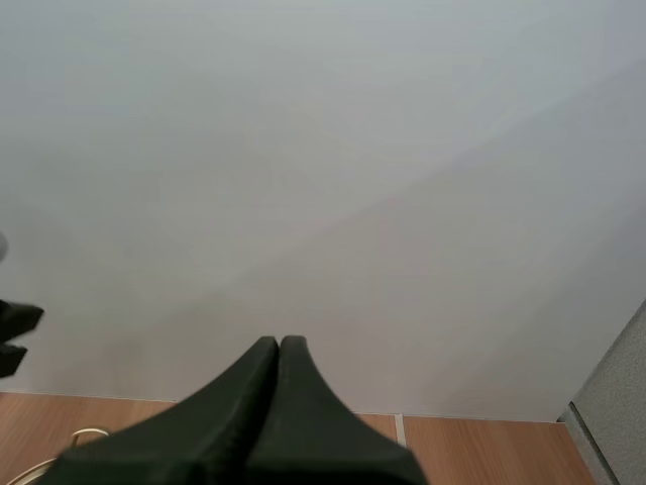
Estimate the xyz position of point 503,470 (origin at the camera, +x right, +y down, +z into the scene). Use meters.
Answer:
(0.253, 0.319, 0.552)

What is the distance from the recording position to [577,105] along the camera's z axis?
33.6 cm

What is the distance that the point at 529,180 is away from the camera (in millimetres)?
378

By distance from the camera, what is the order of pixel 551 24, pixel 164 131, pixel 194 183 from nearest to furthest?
pixel 551 24 → pixel 164 131 → pixel 194 183

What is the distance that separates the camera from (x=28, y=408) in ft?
1.911

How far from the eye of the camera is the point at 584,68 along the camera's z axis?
0.319 m

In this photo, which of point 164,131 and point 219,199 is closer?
point 164,131

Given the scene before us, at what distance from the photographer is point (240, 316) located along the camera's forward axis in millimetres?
493

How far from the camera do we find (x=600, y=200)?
389mm

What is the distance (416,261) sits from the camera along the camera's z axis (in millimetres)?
437

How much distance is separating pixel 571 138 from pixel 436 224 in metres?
0.143

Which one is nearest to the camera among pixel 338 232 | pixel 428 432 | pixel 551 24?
pixel 551 24

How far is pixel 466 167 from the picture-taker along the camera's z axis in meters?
0.371

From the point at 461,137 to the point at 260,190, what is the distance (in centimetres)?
19.6

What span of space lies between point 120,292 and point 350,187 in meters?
0.310

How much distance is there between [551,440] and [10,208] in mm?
778

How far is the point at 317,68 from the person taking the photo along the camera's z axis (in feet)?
1.057

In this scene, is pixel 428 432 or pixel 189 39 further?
pixel 428 432

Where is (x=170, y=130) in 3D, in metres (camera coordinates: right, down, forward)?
(-0.141, -0.105, 0.354)

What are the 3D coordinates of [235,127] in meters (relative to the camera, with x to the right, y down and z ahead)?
(-0.081, -0.107, 0.352)

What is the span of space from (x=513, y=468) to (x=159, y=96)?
64.6 centimetres

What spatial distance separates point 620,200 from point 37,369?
0.773 meters

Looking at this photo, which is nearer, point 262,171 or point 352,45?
point 352,45
